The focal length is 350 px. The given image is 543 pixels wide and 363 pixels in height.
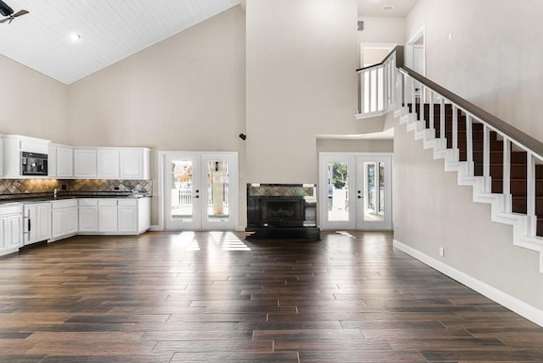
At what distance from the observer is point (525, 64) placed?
4.46 meters

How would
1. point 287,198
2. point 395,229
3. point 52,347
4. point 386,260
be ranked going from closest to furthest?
point 52,347 → point 386,260 → point 395,229 → point 287,198

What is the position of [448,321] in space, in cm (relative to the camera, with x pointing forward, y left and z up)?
(307, -157, -124)

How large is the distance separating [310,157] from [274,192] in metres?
1.13

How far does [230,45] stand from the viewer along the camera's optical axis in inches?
352

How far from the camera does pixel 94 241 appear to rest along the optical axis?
734 cm

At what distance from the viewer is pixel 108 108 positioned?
350 inches

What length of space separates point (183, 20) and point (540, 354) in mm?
8872

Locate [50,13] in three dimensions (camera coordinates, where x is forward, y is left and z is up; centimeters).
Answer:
(624, 387, 294)

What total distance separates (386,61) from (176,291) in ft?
19.5

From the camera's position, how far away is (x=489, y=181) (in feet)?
12.5

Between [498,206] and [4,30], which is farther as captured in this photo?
[4,30]

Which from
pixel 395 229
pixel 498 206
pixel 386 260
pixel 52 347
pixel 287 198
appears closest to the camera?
pixel 52 347

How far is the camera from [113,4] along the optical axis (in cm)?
674

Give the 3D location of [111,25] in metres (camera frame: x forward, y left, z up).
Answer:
(7.38, 3.32, 3.23)

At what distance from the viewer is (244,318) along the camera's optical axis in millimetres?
3174

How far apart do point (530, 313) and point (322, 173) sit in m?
6.18

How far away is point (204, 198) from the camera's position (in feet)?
29.7

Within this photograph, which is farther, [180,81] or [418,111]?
[180,81]

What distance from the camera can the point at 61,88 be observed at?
8.63 metres

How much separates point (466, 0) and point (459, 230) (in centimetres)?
421

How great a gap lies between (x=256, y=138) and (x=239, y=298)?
4.69 m

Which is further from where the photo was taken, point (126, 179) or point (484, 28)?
point (126, 179)
